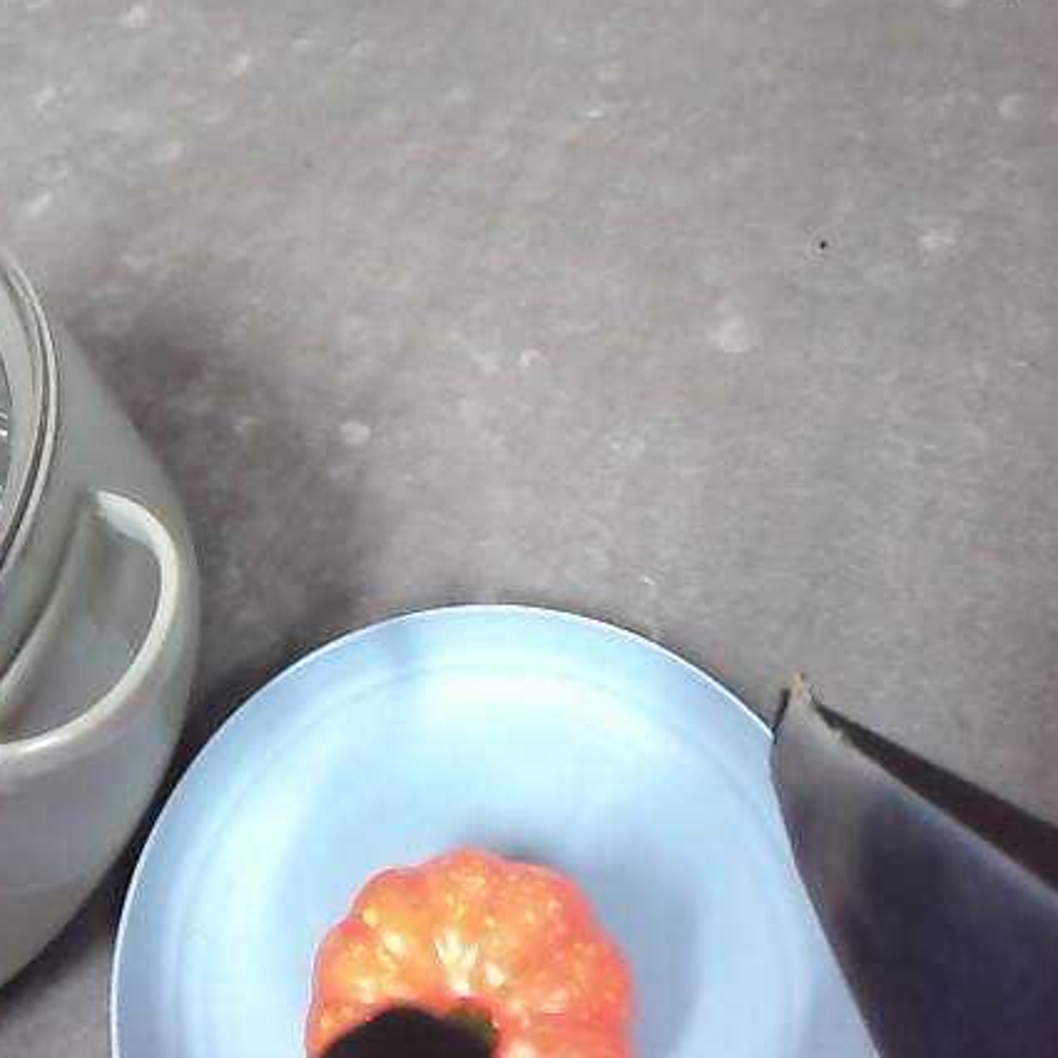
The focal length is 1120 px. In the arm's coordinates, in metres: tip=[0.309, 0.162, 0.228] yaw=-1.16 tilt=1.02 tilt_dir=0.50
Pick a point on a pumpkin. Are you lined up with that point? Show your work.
Pumpkin: pixel (479, 964)
Going straight down, the gripper lands at: (466, 1019)
Gap right in the picture: about 0.004 m
Gap up in the picture: about 0.011 m
Picture right, in the arm's axes = (cos(yaw), sin(yaw)) = (cos(-1.16), sin(-1.16)) = (0.399, -0.917)
Picture up, in the arm's axes = (-sin(yaw), cos(yaw)) = (0.917, 0.399)
Move = gap right * picture right + gap up * picture up = 0.004 * (0.399, -0.917) + 0.011 * (0.917, 0.399) = (0.012, 0.001) m
Target = tip + move = (0.309, 0.162) + (0.012, 0.001) = (0.321, 0.163) m
Distance to move = sqrt(0.012^2 + 0.001^2) = 0.012 m
Lined up (within 0.02 m)? 0.012 < 0.02, so yes
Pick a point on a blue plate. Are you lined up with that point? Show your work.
Blue plate: pixel (444, 728)
Going straight down, the gripper lands at: (466, 1019)
Gap right in the picture: about -0.007 m
Gap up in the picture: about 0.095 m
Picture right, in the arm's axes = (cos(yaw), sin(yaw)) = (cos(-1.16), sin(-1.16)) = (0.399, -0.917)
Picture up, in the arm's axes = (-sin(yaw), cos(yaw)) = (0.917, 0.399)
Move = gap right * picture right + gap up * picture up = -0.007 * (0.399, -0.917) + 0.095 * (0.917, 0.399) = (0.084, 0.044) m
Target = tip + move = (0.309, 0.162) + (0.084, 0.044) = (0.393, 0.206) m
Distance to move = sqrt(0.084^2 + 0.044^2) = 0.095 m
Lined up (within 0.02 m)? 0.095 >= 0.02, so no
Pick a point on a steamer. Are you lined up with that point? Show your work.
Steamer: pixel (80, 728)
Going straight down, the gripper lands at: (466, 1019)
Gap right in the picture: about -0.077 m
Gap up in the picture: about 0.046 m
Picture right, in the arm's axes = (cos(yaw), sin(yaw)) = (cos(-1.16), sin(-1.16)) = (0.399, -0.917)
Picture up, in the arm's axes = (-sin(yaw), cos(yaw)) = (0.917, 0.399)
Move = gap right * picture right + gap up * picture up = -0.077 * (0.399, -0.917) + 0.046 * (0.917, 0.399) = (0.011, 0.089) m
Target = tip + move = (0.309, 0.162) + (0.011, 0.089) = (0.320, 0.251) m
Distance to move = sqrt(0.011^2 + 0.089^2) = 0.090 m
Lined up (within 0.02 m)? 0.090 >= 0.02, so no
